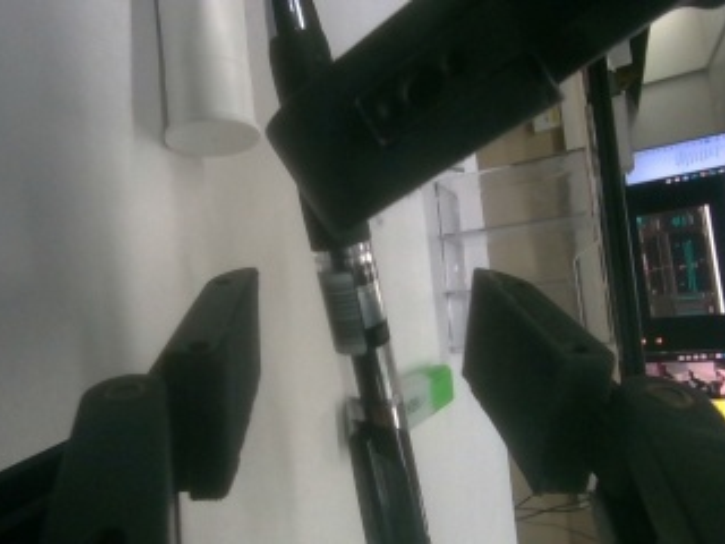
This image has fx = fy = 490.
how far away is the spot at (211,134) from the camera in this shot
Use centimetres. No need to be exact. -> Around 13 centimetres.
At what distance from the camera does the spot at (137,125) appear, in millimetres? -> Around 129 millimetres.
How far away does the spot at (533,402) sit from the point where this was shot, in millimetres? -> Around 77 millimetres.
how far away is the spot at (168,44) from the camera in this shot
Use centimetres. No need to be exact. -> Around 13 centimetres.
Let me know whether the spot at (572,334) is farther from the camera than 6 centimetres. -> Yes.
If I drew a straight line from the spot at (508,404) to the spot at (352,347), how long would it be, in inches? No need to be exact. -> Around 1 inch.
